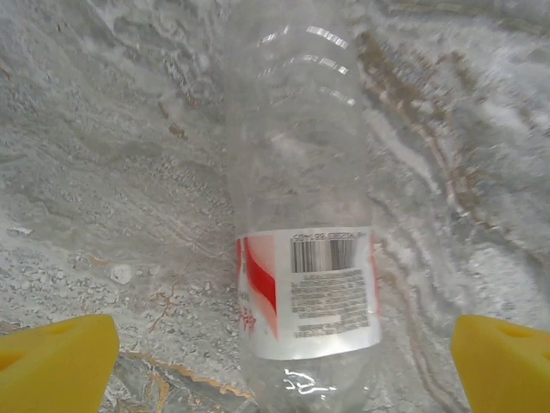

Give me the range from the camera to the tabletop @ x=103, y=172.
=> About 0.179 metres
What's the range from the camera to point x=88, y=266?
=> About 0.172 metres
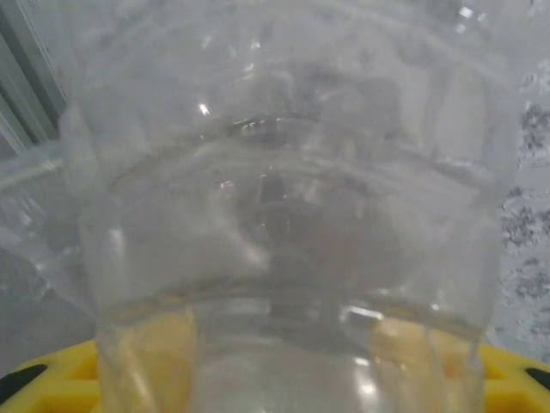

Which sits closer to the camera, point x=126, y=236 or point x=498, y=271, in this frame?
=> Point x=126, y=236
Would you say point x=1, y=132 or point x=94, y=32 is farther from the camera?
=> Point x=1, y=132
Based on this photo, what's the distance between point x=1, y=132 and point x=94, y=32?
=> About 0.112 metres
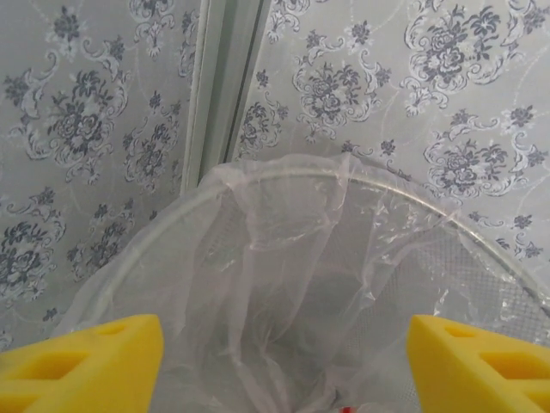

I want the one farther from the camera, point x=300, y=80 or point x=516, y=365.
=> Point x=300, y=80
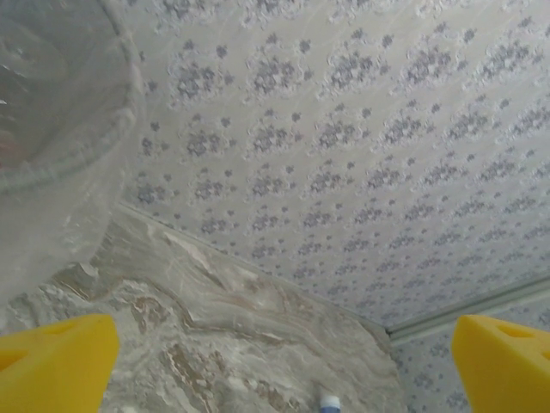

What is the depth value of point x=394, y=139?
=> About 0.451 metres
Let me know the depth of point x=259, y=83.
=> About 0.381 metres
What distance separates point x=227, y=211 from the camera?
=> About 0.542 metres
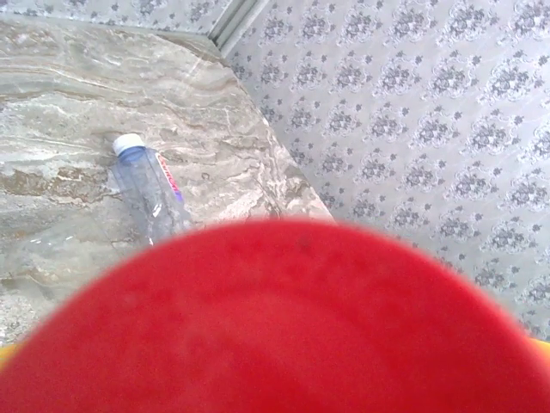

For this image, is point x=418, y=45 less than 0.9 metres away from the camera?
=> Yes
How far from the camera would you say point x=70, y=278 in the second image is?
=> About 0.177 metres
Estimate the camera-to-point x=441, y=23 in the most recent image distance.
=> About 0.533 metres
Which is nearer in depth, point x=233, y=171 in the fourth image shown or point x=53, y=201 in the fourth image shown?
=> Point x=53, y=201 in the fourth image shown
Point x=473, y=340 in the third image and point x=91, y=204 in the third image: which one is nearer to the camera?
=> Point x=473, y=340 in the third image
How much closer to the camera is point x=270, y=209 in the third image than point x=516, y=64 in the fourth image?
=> 0.177 metres
